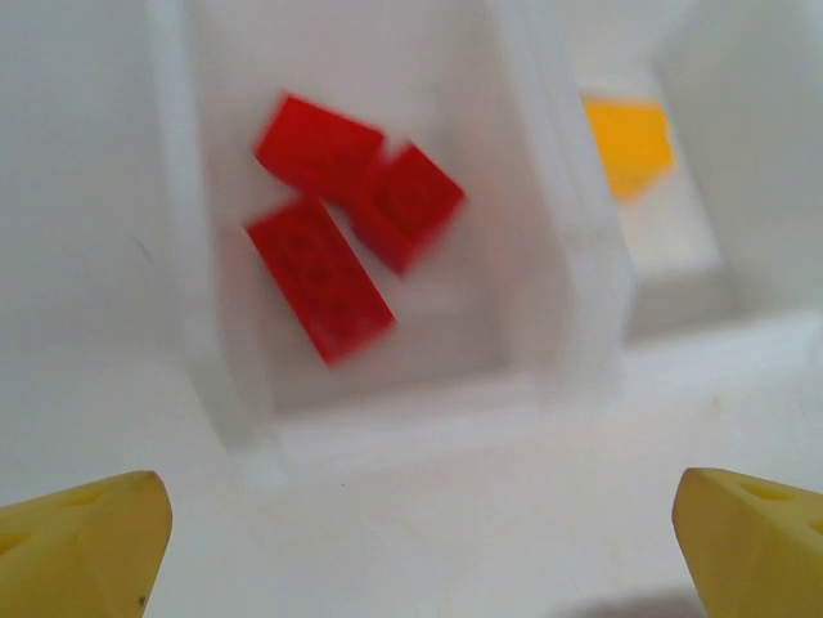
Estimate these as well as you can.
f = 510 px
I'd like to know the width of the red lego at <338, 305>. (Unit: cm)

Looks like 3.0 cm.

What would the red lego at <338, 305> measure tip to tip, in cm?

It comes to about 6.1 cm.

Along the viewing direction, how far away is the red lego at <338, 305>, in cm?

Estimated at 19.5 cm.

